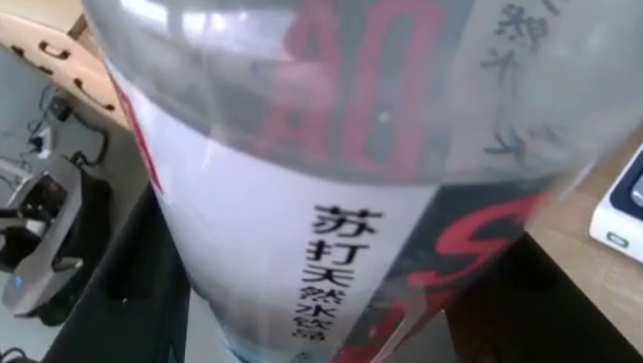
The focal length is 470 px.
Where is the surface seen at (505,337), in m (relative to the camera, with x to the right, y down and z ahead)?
(0.030, 0.026, 0.082)

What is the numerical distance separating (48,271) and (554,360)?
1700 mm

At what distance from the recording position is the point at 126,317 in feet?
0.251

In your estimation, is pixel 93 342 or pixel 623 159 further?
pixel 623 159

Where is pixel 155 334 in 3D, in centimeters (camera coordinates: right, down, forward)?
(-2.7, 2.5, 7.5)

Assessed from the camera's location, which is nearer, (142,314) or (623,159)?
(142,314)

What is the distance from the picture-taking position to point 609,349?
7.7 centimetres

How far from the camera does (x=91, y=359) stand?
6.9cm

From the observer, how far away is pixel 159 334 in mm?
76

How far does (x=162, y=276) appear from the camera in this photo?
0.278 ft

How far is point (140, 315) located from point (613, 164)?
0.525m

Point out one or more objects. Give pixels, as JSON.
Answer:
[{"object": "water bottle", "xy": [383, 136]}]

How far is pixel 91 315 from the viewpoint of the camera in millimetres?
75

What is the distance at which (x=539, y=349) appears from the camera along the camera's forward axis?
0.077 metres

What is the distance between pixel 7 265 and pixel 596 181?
1.703m

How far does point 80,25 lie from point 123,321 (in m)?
0.685

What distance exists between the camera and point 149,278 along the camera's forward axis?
0.084 metres
